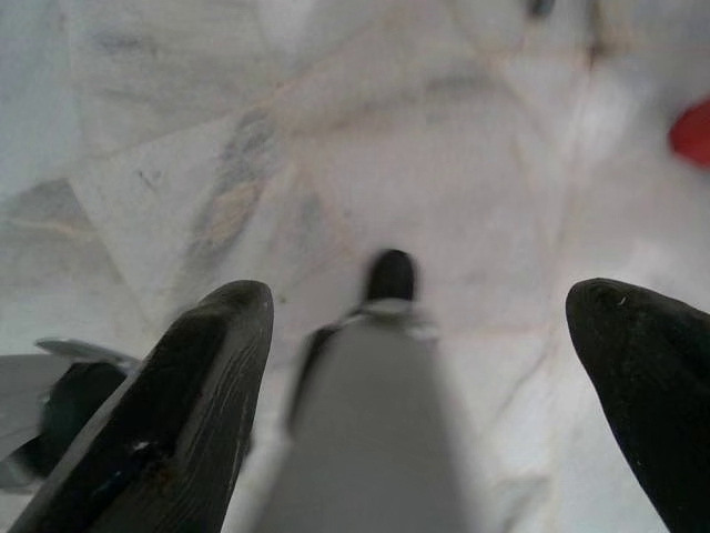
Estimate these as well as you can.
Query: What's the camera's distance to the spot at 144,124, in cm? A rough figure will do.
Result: About 69 cm
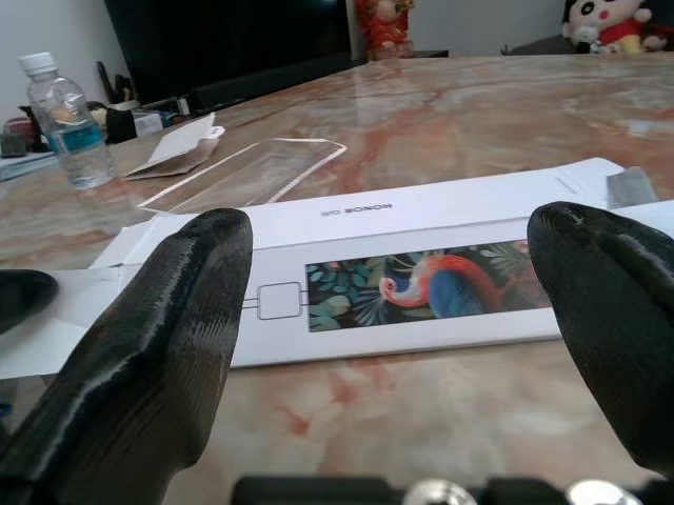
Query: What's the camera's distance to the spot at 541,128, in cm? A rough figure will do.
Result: About 45 cm
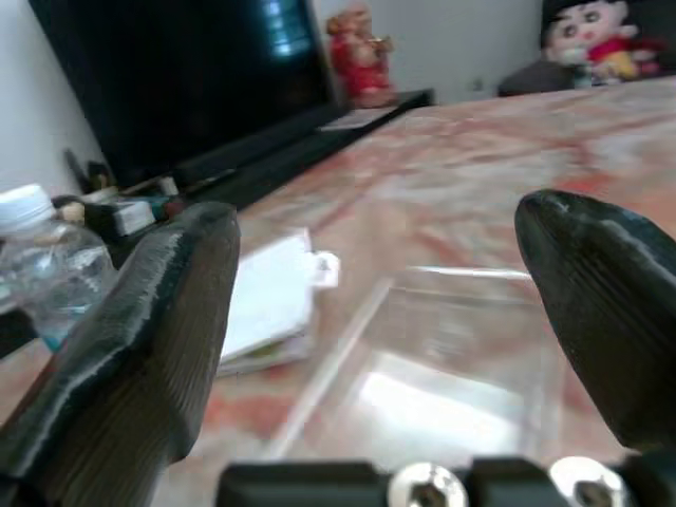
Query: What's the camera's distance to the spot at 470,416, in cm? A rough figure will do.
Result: About 23 cm
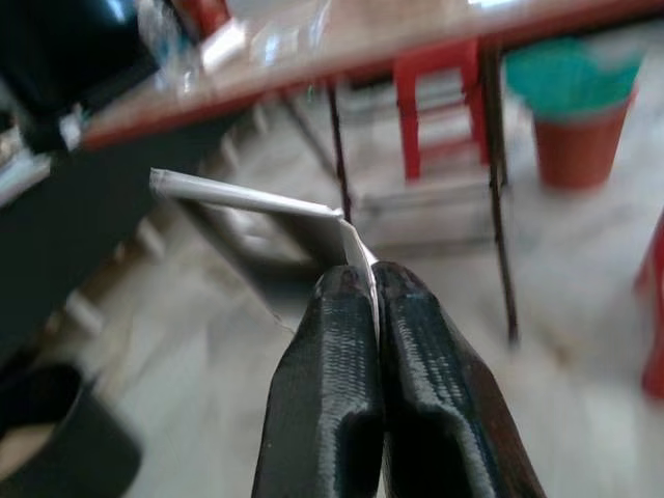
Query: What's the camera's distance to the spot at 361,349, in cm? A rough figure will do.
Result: About 6 cm
